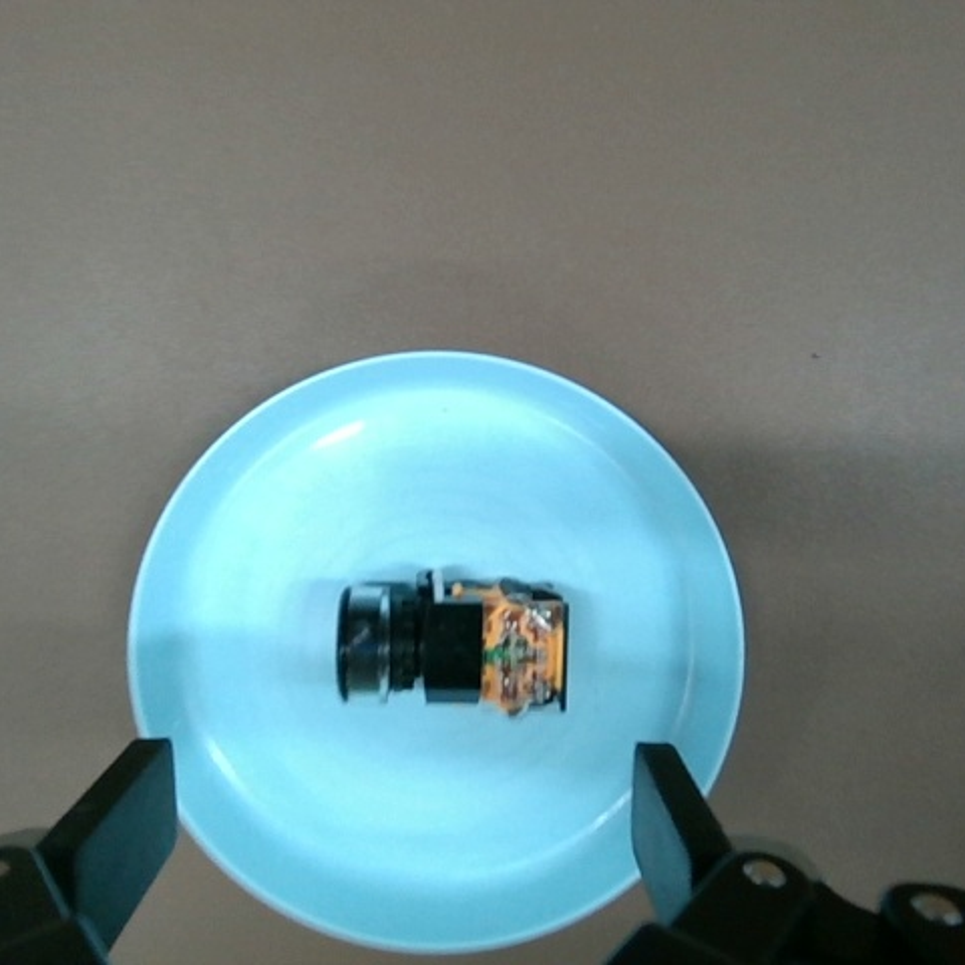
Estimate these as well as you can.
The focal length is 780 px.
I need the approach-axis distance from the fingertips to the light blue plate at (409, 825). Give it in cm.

8.3 cm

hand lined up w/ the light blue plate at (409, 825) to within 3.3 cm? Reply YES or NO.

NO

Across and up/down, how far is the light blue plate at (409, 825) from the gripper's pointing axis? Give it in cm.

0.4 cm left; 5.4 cm down

